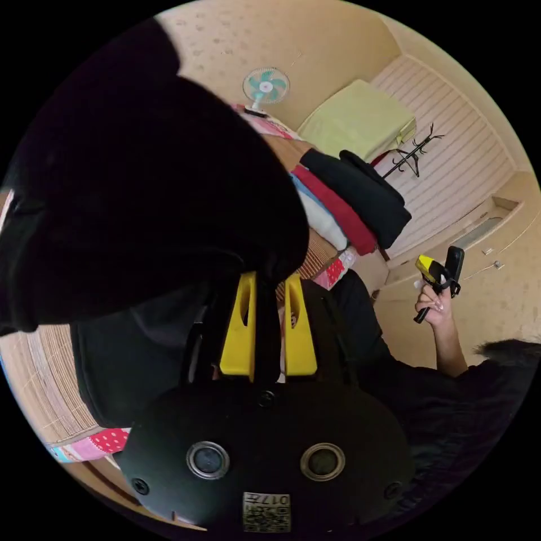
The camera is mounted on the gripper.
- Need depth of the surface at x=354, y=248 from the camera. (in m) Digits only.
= 0.528
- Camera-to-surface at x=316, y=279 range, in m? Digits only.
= 0.401
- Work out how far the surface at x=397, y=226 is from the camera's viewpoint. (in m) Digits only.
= 0.402
